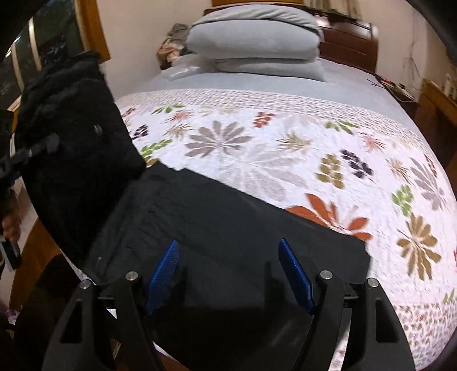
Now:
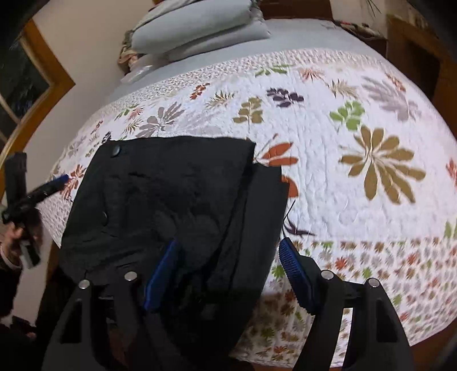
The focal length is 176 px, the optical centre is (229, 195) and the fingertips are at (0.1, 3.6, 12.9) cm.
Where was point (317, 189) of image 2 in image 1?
[382, 265]
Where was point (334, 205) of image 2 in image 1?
[390, 279]
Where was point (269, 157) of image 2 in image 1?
[352, 229]
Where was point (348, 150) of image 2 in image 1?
[402, 235]
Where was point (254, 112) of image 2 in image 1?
[335, 174]
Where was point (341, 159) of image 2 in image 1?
[398, 242]
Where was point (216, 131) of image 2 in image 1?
[301, 184]
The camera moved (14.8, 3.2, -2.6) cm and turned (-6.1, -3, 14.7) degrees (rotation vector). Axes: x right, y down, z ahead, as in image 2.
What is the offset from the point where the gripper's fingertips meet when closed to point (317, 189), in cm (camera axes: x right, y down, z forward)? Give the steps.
Same point in image 1: (382, 265)
Lens distortion: too large to triangulate
Depth: about 18.8 cm
Right of the camera: about 10.4 cm
Down from the camera: about -0.7 cm
Offset = (right, down, depth) - fingertips = (10.4, -0.7, 18.8) - (0.1, 3.6, 12.9) = (10.3, -4.3, 5.9) cm
Between the fingers? no
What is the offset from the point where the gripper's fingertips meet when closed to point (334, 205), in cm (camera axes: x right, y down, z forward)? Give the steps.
Same point in image 1: (390, 279)
Lens distortion: too large to triangulate
Depth: about 17.2 cm
Right of the camera: about 11.9 cm
Down from the camera: about 1.1 cm
Offset = (right, down, depth) - fingertips = (11.9, 1.1, 17.2) - (0.1, 3.6, 12.9) = (11.8, -2.5, 4.3) cm
Between the fingers? no
